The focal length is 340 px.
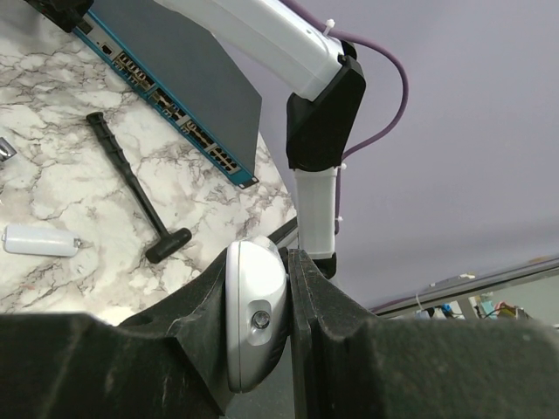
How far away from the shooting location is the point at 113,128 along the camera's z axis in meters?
0.461

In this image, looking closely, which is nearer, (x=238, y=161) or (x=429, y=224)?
(x=238, y=161)

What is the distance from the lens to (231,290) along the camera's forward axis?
0.099 m

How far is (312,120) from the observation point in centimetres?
34.5

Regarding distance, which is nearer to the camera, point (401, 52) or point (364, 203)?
point (401, 52)

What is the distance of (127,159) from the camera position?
46.0 centimetres

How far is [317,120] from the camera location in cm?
34.5

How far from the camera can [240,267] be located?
0.100 meters

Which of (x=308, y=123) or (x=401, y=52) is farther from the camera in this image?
(x=401, y=52)

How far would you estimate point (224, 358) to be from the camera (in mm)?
100

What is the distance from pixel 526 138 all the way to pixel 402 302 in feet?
1.492

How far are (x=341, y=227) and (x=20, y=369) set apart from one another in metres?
0.877

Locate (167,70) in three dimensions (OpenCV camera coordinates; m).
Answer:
(-0.183, -0.229, 0.542)

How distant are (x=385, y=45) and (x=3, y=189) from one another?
741 millimetres

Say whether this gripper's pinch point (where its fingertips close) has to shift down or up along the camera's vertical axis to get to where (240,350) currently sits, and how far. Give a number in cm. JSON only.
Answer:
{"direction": "down", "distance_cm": 2.0}

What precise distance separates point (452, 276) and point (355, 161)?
363 millimetres

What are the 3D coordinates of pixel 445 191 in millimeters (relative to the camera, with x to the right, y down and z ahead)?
(372, -50, 777)

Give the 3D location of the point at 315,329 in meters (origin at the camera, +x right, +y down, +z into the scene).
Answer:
(0.007, 0.023, 0.068)

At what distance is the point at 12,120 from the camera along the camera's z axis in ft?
1.147

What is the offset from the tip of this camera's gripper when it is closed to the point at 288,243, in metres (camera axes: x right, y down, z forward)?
(0.022, 0.050, 0.629)

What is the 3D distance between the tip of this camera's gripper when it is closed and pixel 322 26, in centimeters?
27.0

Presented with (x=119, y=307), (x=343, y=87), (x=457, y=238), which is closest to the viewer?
(x=343, y=87)

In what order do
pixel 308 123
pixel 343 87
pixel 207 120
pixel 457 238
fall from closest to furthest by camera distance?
pixel 343 87 < pixel 308 123 < pixel 207 120 < pixel 457 238

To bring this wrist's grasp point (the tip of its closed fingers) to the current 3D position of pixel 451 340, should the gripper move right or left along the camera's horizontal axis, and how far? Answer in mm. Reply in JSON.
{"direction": "right", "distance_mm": 24}

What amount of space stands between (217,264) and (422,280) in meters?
0.828

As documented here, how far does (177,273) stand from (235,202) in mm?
222

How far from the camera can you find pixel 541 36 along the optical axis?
0.647m
